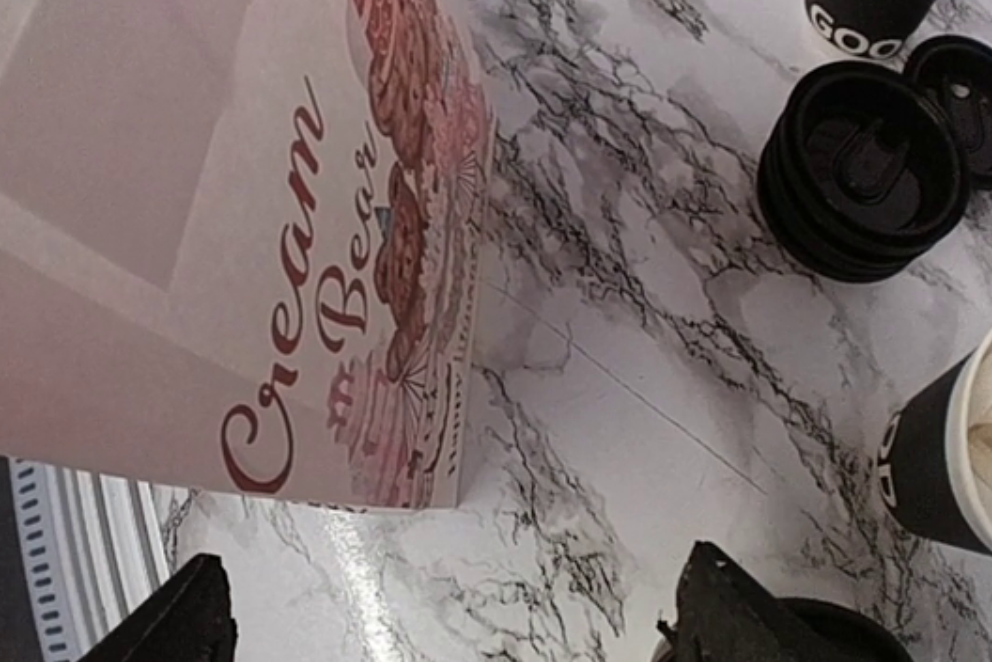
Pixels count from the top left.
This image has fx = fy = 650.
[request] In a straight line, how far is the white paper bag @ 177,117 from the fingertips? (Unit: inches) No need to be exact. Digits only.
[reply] 3
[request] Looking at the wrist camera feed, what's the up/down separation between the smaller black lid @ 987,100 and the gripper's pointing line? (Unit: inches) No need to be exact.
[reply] 2 up
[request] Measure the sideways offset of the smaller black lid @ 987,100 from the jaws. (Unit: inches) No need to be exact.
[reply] 12 right
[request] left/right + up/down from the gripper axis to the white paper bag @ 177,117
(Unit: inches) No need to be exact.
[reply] 2 left; 3 up
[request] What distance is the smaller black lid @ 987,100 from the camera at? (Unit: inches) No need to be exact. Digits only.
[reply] 11
